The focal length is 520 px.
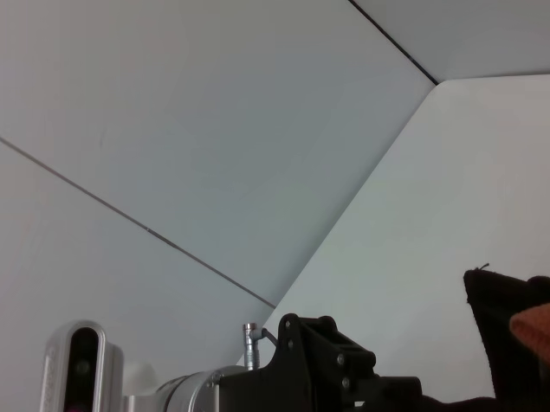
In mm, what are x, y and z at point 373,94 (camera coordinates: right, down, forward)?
(143, -161, 761)

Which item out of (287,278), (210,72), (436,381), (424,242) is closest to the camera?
(436,381)

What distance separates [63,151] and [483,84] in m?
0.534

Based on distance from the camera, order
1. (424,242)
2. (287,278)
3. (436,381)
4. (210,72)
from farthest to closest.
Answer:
(287,278), (210,72), (424,242), (436,381)

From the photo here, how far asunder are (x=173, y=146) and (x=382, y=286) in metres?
0.314

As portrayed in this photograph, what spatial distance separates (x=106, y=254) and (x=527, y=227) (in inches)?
19.21

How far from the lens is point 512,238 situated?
49.3 centimetres

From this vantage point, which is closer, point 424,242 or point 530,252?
point 530,252

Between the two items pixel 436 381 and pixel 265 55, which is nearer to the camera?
pixel 436 381

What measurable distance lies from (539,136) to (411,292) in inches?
8.19

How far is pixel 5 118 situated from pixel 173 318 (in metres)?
0.326

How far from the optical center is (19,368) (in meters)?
0.667

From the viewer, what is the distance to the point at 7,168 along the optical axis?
0.617 metres

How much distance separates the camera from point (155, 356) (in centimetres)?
72.5

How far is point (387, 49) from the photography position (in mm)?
753

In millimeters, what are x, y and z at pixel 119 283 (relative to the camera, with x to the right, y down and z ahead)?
(-202, 101, 688)

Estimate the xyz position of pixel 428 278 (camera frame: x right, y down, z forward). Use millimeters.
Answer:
(161, 76, 552)

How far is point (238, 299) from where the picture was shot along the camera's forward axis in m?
0.751

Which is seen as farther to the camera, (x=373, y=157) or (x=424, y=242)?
(x=373, y=157)

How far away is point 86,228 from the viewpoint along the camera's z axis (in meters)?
0.660

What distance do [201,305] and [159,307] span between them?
57 millimetres

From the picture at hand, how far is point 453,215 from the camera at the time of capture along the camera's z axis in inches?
22.76

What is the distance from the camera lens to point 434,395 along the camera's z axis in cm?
46.1
